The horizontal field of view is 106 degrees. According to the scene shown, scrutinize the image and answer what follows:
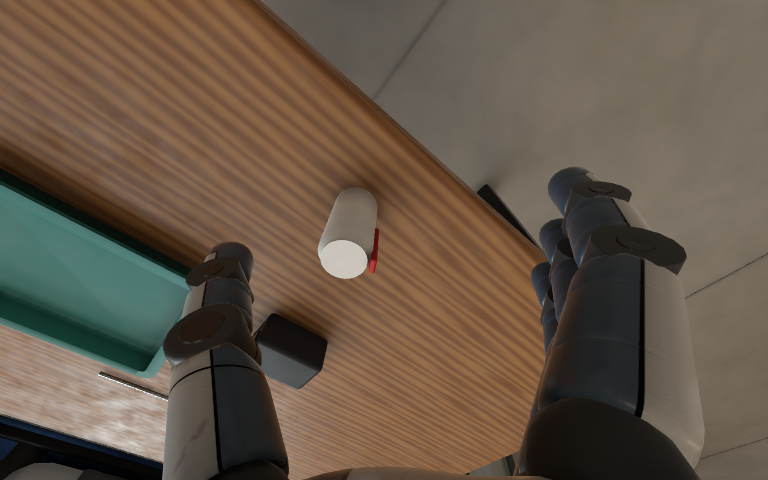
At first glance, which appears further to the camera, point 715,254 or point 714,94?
point 715,254

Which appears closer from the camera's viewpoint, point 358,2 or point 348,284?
point 348,284

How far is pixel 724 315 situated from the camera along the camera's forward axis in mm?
1456

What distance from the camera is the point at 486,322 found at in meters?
0.388

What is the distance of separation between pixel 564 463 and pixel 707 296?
2060 millimetres

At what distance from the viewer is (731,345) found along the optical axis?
156.9 cm

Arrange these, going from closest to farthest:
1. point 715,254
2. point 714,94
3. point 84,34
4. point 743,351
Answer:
1. point 84,34
2. point 714,94
3. point 715,254
4. point 743,351

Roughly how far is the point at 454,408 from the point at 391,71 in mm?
936

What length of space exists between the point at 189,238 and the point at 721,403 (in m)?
3.006

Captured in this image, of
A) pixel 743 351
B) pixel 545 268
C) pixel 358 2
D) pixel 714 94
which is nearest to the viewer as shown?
pixel 545 268

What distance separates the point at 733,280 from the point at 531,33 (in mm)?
1496

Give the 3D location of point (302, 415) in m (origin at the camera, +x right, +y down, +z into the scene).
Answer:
(-0.145, 0.313, 0.518)

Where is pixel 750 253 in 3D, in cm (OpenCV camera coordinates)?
(159.3, 5.9, 126.3)

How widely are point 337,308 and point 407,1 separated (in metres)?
0.913

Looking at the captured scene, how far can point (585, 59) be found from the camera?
2.967 ft

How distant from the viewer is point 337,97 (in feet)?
0.818

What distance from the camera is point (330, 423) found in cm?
53.0

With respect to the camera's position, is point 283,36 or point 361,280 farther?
point 361,280

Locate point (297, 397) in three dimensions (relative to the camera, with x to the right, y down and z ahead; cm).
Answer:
(-14.5, 26.5, 48.8)

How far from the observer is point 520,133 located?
1022 millimetres

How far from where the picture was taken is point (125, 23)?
0.225 meters

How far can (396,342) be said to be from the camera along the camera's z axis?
41.2cm

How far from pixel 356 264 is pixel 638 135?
127.0 cm
